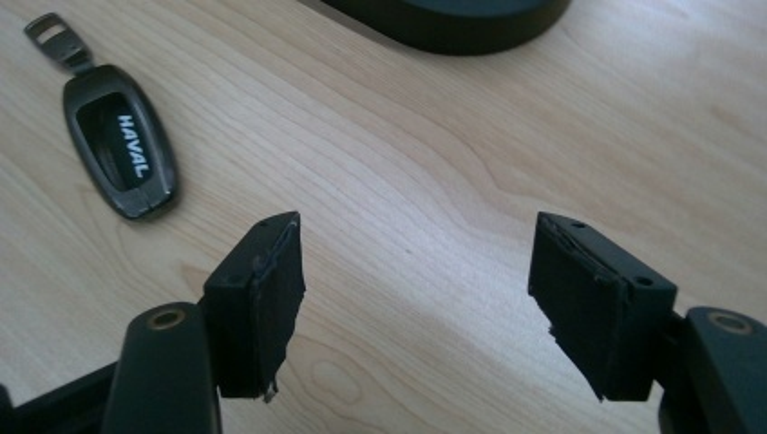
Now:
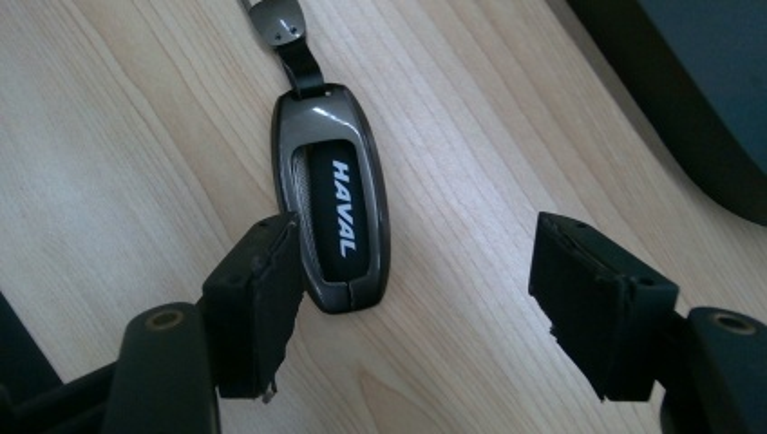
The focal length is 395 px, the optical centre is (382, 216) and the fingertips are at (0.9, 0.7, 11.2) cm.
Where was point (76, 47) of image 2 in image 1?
out of view
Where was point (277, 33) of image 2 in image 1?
[62, 52]
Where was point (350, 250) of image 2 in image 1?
[144, 171]
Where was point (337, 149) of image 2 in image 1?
[119, 106]
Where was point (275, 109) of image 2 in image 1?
[62, 93]
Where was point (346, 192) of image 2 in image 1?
[133, 133]
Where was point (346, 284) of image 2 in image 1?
[138, 190]
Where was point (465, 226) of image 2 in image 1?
[241, 132]
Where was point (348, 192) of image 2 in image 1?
[134, 133]
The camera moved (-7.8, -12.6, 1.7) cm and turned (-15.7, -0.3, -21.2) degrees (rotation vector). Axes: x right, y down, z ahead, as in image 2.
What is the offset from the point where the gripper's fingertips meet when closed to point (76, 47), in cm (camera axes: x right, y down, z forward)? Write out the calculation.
In image 1: out of view, so can't triangulate
Estimated depth ~ 16.2 cm
Right of the camera ~ -12.7 cm
Down from the camera ~ -7.0 cm
Offset = (right, down, depth) - fingertips = (-12.7, -7.0, 16.2) - (0.9, 0.7, 11.2) = (-13.6, -7.7, 5.0) cm
Between the fingers? no
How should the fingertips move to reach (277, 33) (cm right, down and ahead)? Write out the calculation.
In image 1: (62, 52)
Lens distortion: small
Corrected for the turn = (62, 52) rotated by (15.7, 0.3, 21.2) degrees = (115, -232)
Shift in y = -232 - 33 = -265 px
Pixels from centre = -232 - 216 = -448 px
Depth = (focal length * move down - pixels from centre * move ahead) / shift = (395 * (-12.6) - (-448) * 1.7) / (-265) = (-4977 - (-761.6)) / (-265) = -4215.4 / (-265) = 15.9 cm
Right of the camera = (x - centre x) * depth / focal length = (277 - 382) * 15.9 / 395 = -4.2 cm
Down from the camera = (y - centre y) * depth / focal length = (33 - 216) * 15.9 / 395 = -7.4 cm
Offset = (right, down, depth) - fingertips = (-4.2, -7.4, 15.9) - (0.9, 0.7, 11.2) = (-5.1, -8.1, 4.7) cm
Between the fingers? no
